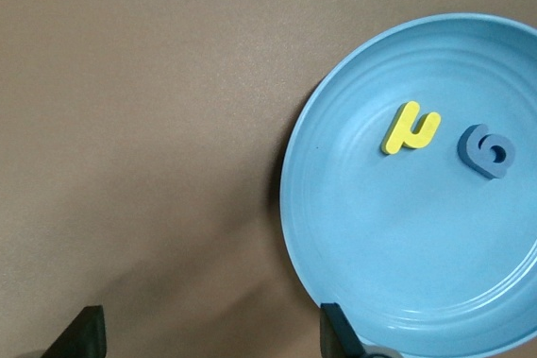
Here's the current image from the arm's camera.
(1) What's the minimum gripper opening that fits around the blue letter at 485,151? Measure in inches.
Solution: 1.3 in
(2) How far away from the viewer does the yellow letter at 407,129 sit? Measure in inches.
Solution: 8.3 in
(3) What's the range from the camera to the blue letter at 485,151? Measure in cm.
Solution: 21.5 cm
